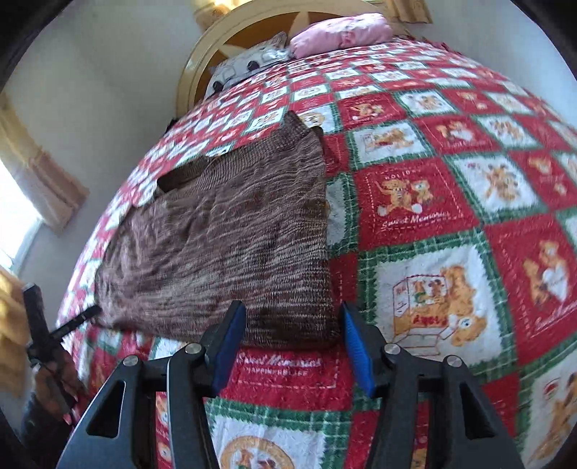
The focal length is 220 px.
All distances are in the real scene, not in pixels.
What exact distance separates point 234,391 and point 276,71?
109.1cm

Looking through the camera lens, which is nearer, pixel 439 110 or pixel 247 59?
pixel 439 110

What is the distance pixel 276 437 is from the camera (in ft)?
0.282

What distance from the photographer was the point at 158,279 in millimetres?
207

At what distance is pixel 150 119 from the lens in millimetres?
1513

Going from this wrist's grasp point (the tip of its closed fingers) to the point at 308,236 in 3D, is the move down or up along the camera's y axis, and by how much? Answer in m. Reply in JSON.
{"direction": "up", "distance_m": 0.044}

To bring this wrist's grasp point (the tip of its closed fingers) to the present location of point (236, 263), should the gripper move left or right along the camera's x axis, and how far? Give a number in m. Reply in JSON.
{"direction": "left", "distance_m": 0.042}

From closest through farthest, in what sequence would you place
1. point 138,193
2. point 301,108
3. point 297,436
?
point 297,436, point 301,108, point 138,193

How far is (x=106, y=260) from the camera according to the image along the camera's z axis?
1.030 feet

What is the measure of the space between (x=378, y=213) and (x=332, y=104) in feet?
0.871

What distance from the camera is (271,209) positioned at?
0.583ft

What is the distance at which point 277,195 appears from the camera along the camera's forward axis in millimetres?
184

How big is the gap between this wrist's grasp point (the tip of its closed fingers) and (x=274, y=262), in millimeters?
32

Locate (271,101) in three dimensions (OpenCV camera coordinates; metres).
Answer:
(-0.046, -0.354, 0.452)

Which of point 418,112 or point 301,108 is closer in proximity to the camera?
point 418,112

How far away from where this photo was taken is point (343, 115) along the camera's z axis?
0.889 feet

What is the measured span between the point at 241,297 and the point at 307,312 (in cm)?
5.2

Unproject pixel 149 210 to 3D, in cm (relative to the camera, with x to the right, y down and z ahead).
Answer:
(-23.3, -6.2, 30.9)

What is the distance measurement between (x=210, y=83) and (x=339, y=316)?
1.571m

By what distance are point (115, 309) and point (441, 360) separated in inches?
13.61

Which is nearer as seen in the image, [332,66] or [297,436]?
[297,436]

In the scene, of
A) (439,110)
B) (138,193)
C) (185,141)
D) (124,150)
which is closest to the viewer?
(439,110)

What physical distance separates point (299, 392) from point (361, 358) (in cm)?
4.7

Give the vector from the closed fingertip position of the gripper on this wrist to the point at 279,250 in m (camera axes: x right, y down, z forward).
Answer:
(-0.008, -0.035, 0.017)

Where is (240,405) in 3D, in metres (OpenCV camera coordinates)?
(-0.029, 0.093, 0.104)

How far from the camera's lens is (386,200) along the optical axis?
15.7cm

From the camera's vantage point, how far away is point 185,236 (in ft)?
0.735
